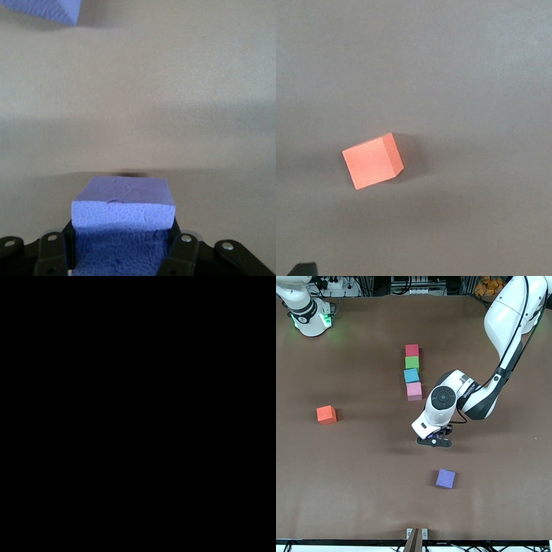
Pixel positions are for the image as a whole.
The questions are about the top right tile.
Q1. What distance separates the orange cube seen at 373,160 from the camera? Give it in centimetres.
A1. About 56.0 centimetres.

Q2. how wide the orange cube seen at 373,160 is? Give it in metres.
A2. Just about 0.075 metres.

